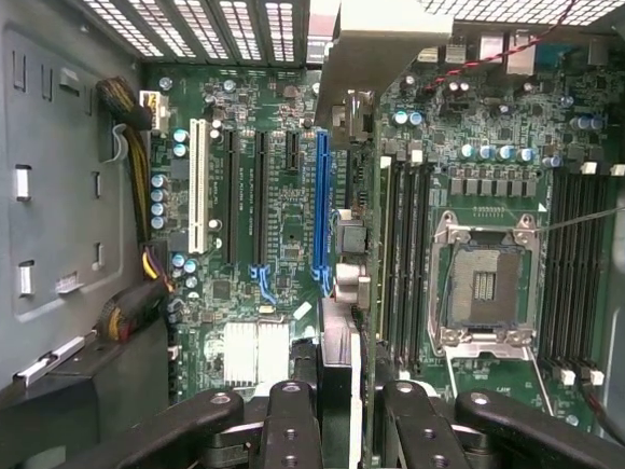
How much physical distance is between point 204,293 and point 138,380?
0.250ft

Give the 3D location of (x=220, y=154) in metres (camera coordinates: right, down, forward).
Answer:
(-0.061, -0.053, 0.281)

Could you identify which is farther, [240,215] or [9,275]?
[240,215]

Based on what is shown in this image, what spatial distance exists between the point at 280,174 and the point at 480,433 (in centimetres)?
21.6

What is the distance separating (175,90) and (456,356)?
25.9cm

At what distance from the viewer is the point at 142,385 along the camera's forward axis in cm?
23.5

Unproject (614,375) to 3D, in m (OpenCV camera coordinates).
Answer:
(0.212, 0.099, 0.294)

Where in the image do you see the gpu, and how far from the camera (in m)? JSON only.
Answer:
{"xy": [336, 325], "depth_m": 0.135}

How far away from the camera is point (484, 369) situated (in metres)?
0.302

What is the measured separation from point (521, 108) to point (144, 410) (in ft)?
0.998

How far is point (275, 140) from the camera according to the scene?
0.283 meters

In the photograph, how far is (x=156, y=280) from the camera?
23.6cm

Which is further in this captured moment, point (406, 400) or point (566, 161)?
point (566, 161)

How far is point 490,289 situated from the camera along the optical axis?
0.296 meters

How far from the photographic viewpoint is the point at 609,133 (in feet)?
0.948

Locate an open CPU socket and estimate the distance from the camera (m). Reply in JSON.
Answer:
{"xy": [482, 287], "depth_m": 0.295}

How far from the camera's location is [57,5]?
182 millimetres

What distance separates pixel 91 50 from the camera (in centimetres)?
21.2

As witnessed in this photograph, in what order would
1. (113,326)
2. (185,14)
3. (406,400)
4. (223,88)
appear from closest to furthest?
(406,400), (185,14), (113,326), (223,88)
